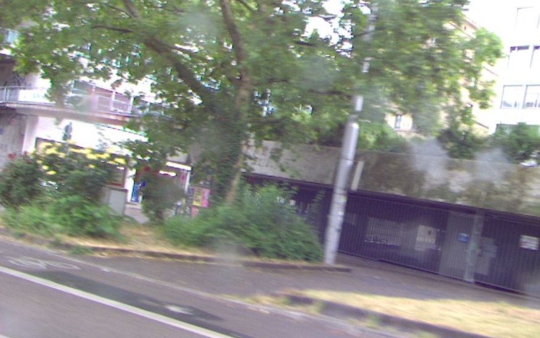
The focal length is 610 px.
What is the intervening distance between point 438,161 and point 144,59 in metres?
13.1

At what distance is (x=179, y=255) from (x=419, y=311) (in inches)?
274

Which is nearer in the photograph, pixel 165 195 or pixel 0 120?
pixel 165 195

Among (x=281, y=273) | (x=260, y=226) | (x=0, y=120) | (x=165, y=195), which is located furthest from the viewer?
(x=0, y=120)

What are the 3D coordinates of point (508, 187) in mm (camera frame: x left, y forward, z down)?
(-7710, 18904, 528)

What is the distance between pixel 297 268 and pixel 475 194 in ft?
23.4

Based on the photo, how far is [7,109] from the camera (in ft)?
139

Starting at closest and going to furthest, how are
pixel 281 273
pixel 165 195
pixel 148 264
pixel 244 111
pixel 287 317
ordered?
pixel 287 317, pixel 148 264, pixel 281 273, pixel 244 111, pixel 165 195

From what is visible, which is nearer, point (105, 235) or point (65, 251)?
point (65, 251)

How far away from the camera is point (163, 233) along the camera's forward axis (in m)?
17.9

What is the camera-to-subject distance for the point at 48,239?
14053 mm

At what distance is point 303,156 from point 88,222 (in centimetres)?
1297

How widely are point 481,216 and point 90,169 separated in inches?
502

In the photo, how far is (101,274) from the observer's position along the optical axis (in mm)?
10876

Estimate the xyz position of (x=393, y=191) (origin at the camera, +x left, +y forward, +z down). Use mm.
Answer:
(-4603, 22381, 791)

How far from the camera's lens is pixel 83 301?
814cm

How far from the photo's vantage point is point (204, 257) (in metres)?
14.9

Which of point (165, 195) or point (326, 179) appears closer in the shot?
point (165, 195)

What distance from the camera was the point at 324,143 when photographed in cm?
2649

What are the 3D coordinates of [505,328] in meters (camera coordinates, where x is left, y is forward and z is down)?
(-3.41, 8.32, 2.22)

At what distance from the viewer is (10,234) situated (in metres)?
15.1

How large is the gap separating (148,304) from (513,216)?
52.2 feet

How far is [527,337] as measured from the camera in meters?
7.67
